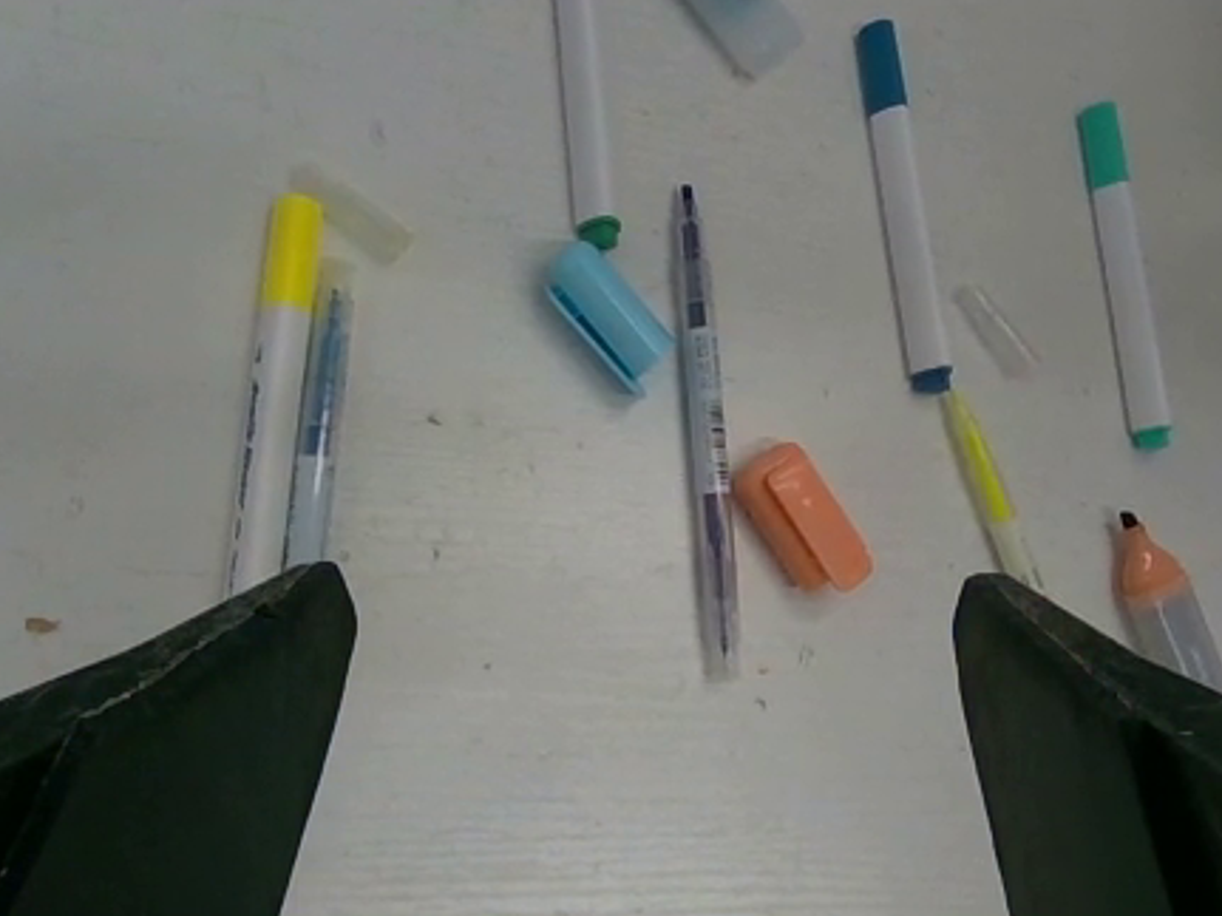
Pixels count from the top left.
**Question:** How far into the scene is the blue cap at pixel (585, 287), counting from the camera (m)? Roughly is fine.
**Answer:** approximately 0.30 meters

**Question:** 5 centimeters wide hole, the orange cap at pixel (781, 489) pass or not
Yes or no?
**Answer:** yes

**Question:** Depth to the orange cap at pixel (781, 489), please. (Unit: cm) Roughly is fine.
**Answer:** approximately 32 centimeters

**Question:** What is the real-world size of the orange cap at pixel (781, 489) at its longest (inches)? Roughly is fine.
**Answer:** approximately 2 inches

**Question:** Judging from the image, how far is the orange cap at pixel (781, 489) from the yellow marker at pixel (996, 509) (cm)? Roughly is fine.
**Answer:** approximately 8 centimeters

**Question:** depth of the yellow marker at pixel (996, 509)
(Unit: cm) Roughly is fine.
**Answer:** approximately 35 centimeters

